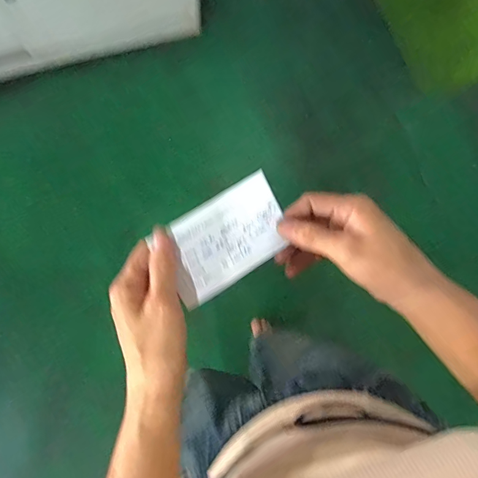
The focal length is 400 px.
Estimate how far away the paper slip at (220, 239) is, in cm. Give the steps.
Edges: (178, 273), (282, 211)
True size ≈ 9.5 cm
Apparent size = sqrt((282 - 178)^2 + (273 - 211)^2) = 121 px
Distance from the camera = focal length * true size / apparent size = 400 * 9.5 / 121 = 31.4 cm
